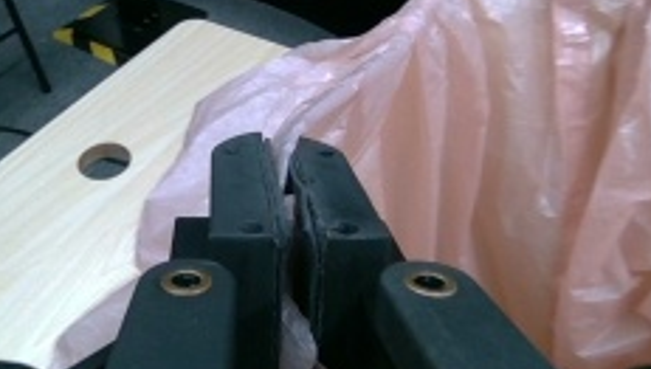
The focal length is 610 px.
Operator: dist the surface at 150,7 to the surface at 150,18 (millimetres)? A rough figure will do. Answer in a sentence.
Robot: The real-world distance between the surface at 150,7 and the surface at 150,18 is approximately 34mm.
Operator: Please tell me the depth of the surface at 122,198 as seen from the camera. (Unit: millimetres) A rough figure will do. Answer in a sentence.
Robot: The surface at 122,198 is at a depth of 511mm.
Operator: Is the surface at 150,7 or is the surface at 638,271 the farther one from the camera? Answer in a sentence.
Robot: Seen from the camera, of the surface at 150,7 and the surface at 638,271 the further one is the surface at 150,7.
Operator: How far does the surface at 102,263 sit from the surface at 43,288 (millimetres)? A rough figure will do. Answer in a sentence.
Robot: The surface at 102,263 lies at a distance from the surface at 43,288 of about 48mm.
